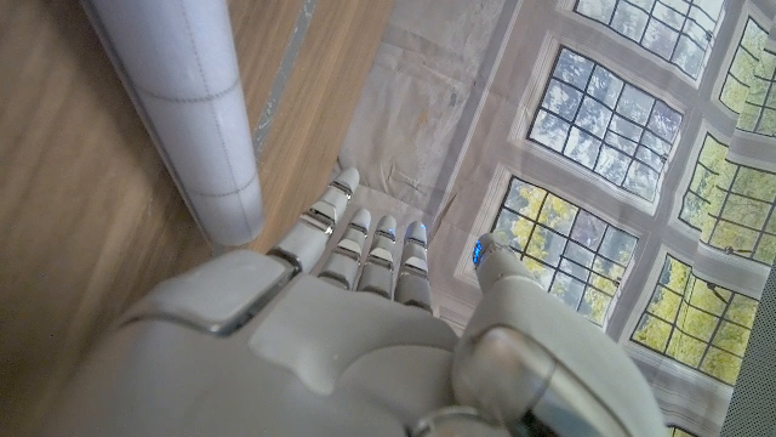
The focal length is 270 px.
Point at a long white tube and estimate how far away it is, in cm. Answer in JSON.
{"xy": [165, 37], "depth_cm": 8.2}
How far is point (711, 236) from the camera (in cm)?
54.1
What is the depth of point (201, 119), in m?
0.10
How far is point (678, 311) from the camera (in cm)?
51.9
